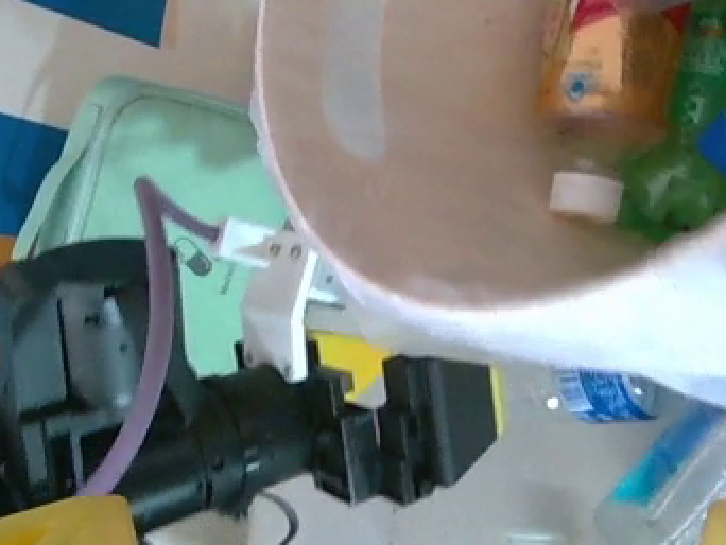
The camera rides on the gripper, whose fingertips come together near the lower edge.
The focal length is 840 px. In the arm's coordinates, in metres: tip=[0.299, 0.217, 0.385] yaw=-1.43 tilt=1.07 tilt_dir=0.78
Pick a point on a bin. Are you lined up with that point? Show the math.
Bin: at (347, 94)
Going straight down, the gripper lands: right of the image
Offset right in the image ≈ -0.159 m
Offset up in the image ≈ 0.159 m
Image right, in the arm's axes = (cos(yaw), sin(yaw)) = (cos(-1.43), sin(-1.43)) = (0.140, -0.990)
Image up, in the arm's axes = (-sin(yaw), cos(yaw)) = (0.990, 0.140)
Move = offset right * image right + offset up * image up = -0.159 * (0.140, -0.990) + 0.159 * (0.990, 0.140) = (0.135, 0.180) m
Target = tip + move = (0.299, 0.217) + (0.135, 0.180) = (0.434, 0.397) m
Distance to move = sqrt(0.135^2 + 0.180^2) = 0.225 m
Lined up (within 0.02 m)? 0.225 >= 0.02, so no
